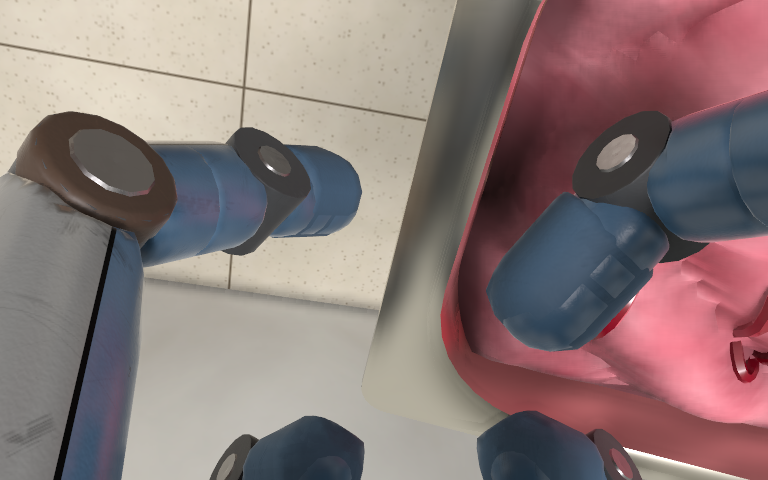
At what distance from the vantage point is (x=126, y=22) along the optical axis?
104.7cm

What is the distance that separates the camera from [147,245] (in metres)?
0.099

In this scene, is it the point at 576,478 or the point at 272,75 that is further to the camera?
the point at 272,75

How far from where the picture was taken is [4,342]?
6.3 cm

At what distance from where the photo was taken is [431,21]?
105.4cm

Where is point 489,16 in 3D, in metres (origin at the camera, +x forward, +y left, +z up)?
(0.127, -0.021, 0.046)

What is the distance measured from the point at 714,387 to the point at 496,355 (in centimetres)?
6.0

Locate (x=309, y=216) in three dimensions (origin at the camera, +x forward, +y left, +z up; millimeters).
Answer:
(138, 17, 5)

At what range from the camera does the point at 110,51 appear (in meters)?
1.073

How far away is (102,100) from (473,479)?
93.9 cm

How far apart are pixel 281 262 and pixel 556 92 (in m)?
1.207

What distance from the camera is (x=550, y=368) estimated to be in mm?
185

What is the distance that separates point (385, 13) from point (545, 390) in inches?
37.53

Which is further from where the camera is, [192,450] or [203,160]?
[192,450]

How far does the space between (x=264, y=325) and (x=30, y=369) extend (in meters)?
1.254

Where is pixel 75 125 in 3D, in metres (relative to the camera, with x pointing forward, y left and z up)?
(0.090, 0.045, 0.017)

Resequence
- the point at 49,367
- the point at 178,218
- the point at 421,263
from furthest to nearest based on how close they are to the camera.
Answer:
the point at 421,263 → the point at 178,218 → the point at 49,367

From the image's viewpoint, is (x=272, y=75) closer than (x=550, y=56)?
No

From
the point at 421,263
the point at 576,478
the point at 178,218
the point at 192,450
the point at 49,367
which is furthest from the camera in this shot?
the point at 192,450

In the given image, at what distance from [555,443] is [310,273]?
1222mm

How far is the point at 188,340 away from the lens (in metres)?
1.211

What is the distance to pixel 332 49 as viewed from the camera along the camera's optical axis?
42.43 inches

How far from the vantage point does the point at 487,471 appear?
0.139m
